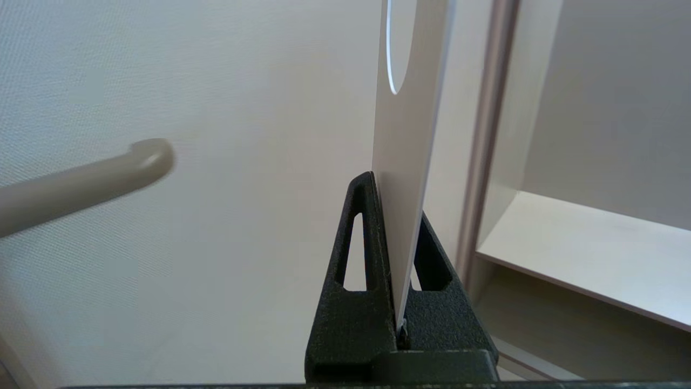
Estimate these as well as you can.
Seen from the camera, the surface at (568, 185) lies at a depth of 111 cm.
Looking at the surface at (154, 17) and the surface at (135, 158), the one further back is the surface at (154, 17).
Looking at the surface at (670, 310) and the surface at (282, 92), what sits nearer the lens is the surface at (282, 92).
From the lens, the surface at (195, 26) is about 24 cm away.
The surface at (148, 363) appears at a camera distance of 28 cm.
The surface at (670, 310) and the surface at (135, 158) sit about 105 cm from each other.
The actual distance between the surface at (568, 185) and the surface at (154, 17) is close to 122 cm.
